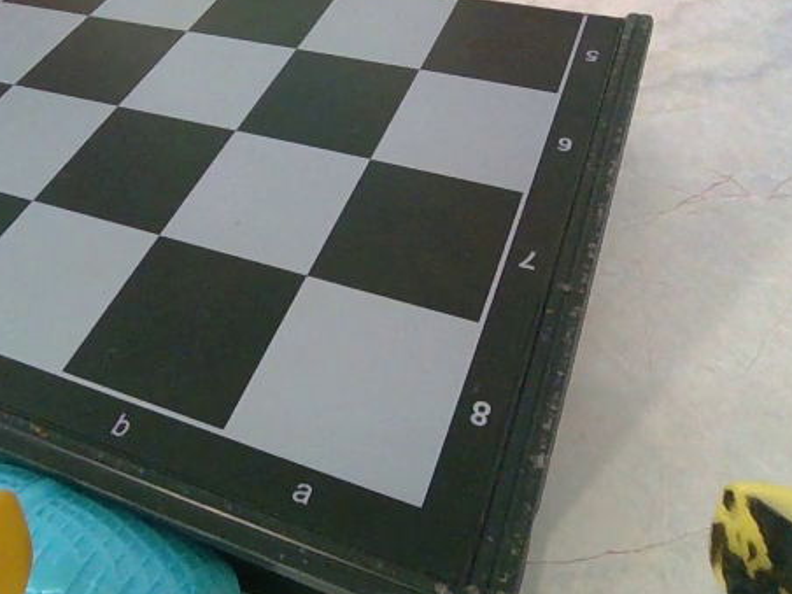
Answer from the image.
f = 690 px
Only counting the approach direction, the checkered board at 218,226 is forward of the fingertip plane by 8.8 cm.
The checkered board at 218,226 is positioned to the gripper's left.
